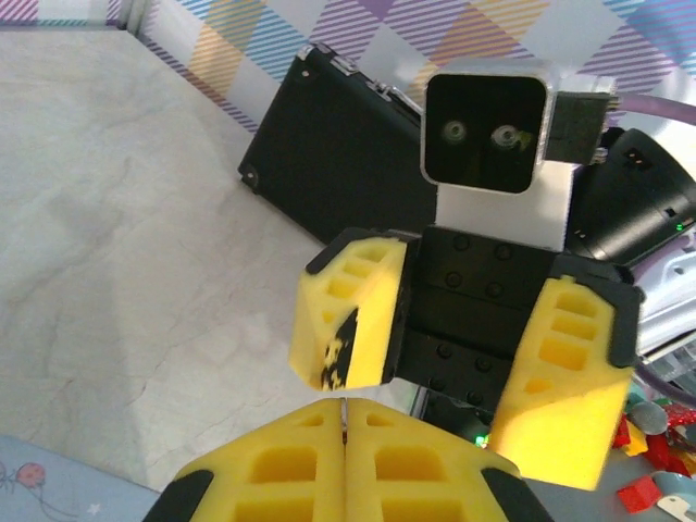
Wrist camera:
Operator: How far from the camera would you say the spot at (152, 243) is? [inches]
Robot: Around 18.1 in.
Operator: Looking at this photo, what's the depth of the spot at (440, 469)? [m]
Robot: Around 0.066 m.
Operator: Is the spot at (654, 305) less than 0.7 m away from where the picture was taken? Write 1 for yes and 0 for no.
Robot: 1
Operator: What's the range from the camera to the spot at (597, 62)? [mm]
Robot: Around 562 mm.
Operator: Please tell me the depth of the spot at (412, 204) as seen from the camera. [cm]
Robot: Around 52.8 cm.
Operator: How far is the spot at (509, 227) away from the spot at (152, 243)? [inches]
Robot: Around 15.7 in.
